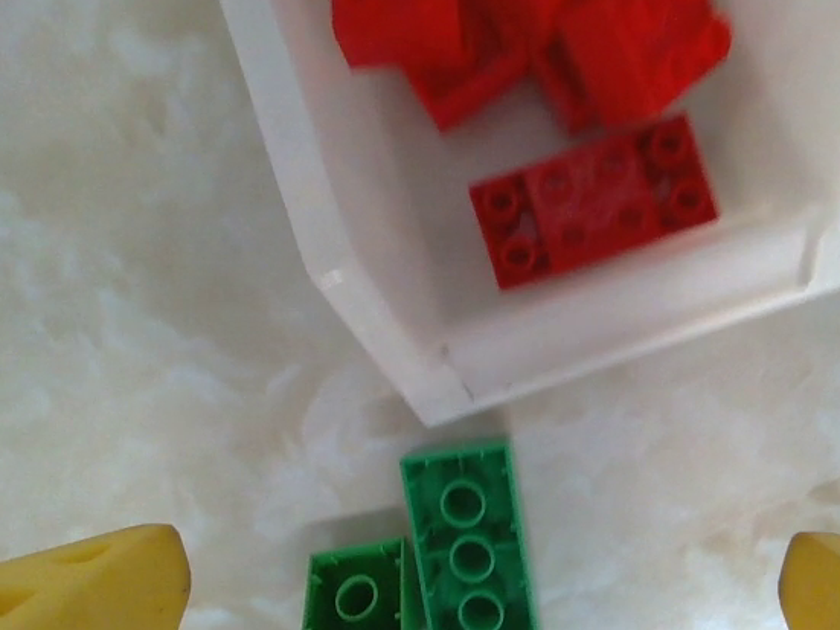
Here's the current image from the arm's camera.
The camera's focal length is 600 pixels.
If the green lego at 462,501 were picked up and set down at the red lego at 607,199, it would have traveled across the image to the right.
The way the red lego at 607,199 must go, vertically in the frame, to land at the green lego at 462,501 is down.
